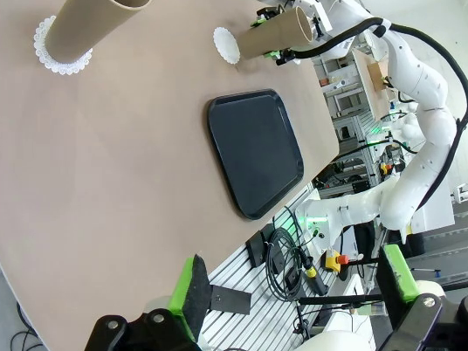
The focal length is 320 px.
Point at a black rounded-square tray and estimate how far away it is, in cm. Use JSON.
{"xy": [256, 152], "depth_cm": 72.2}
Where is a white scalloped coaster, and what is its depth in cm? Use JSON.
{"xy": [42, 43], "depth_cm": 32.8}
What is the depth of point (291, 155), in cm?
86.6
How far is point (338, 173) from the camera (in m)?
2.905
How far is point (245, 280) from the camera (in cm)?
81.6
